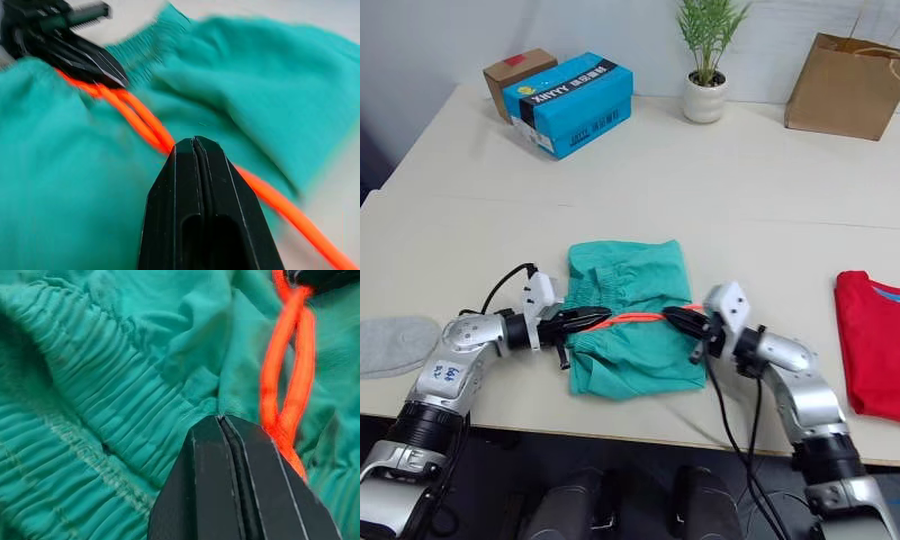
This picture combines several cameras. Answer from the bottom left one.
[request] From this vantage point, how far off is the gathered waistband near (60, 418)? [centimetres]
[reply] 9.3 cm
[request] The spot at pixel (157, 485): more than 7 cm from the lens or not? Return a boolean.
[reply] true
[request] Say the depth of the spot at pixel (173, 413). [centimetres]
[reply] 10.2 cm
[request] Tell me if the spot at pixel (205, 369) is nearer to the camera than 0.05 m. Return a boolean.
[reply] false
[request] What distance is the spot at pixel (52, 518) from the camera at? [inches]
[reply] 3.0 in
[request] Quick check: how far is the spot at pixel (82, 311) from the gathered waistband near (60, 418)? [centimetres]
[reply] 2.8 cm
